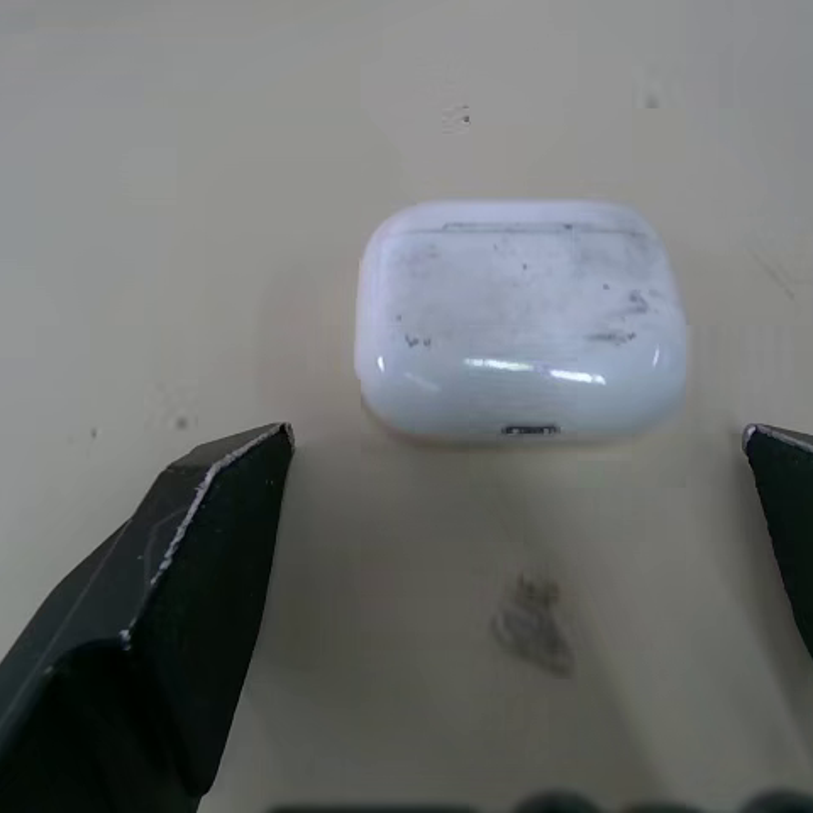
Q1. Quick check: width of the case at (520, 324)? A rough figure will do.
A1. Just about 49mm.

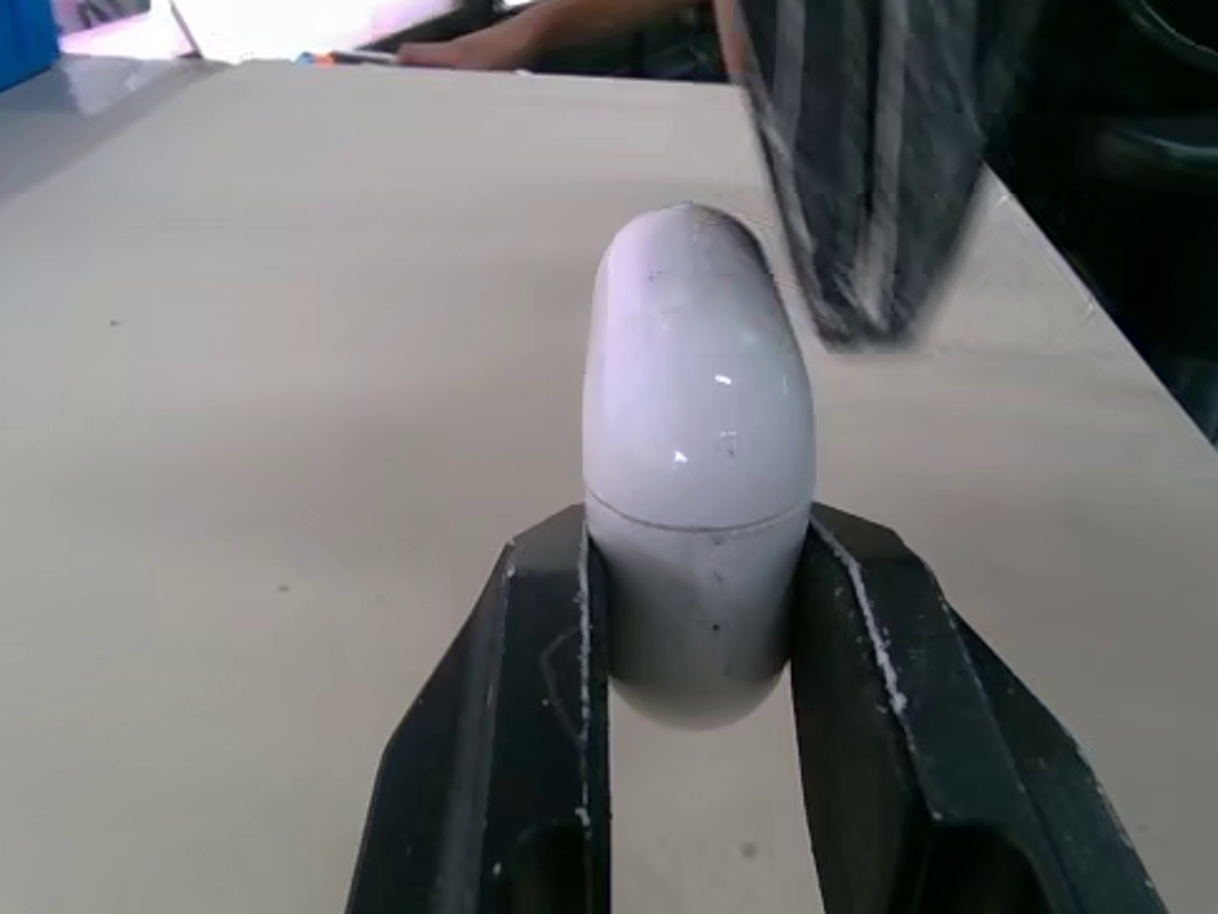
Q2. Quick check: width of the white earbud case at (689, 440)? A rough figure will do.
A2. Just about 19mm.

